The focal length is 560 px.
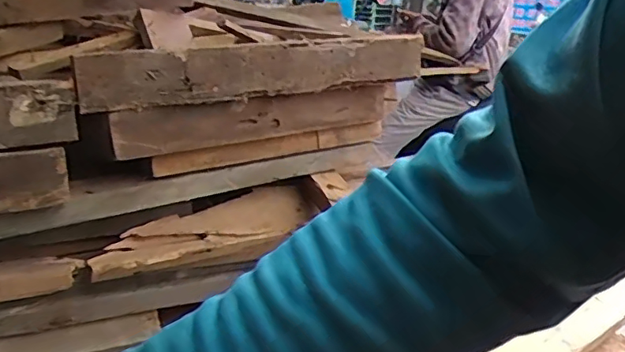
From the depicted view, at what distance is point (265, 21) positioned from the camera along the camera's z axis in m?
1.235

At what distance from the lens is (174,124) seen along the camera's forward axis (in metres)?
0.860

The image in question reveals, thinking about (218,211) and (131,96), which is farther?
(218,211)

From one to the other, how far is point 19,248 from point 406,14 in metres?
2.226

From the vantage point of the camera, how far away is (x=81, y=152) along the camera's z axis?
79.7cm

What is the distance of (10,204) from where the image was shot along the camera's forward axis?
0.759m

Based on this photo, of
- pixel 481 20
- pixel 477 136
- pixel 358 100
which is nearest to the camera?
pixel 477 136

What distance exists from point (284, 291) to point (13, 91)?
2.082ft

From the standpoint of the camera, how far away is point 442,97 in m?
2.549

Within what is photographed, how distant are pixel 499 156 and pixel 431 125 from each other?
2427 millimetres

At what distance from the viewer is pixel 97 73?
782 millimetres

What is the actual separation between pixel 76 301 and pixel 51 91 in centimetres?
33.7

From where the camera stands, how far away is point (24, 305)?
2.774 feet

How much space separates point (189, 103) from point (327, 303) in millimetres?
676

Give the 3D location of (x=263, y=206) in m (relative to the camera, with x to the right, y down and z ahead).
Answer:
(-0.089, 0.056, 1.033)

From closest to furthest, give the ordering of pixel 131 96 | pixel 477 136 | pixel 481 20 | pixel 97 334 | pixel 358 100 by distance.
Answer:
pixel 477 136 < pixel 131 96 < pixel 97 334 < pixel 358 100 < pixel 481 20

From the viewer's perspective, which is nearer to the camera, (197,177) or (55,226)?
(55,226)

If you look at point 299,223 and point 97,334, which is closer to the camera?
point 97,334

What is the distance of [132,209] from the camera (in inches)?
35.18

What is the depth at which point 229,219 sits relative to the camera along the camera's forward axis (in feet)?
3.235

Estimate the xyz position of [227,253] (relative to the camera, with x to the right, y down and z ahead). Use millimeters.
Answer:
(-148, 135, 980)

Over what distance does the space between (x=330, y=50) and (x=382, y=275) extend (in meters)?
0.762

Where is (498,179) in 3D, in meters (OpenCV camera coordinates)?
(0.082, 0.002, 0.247)
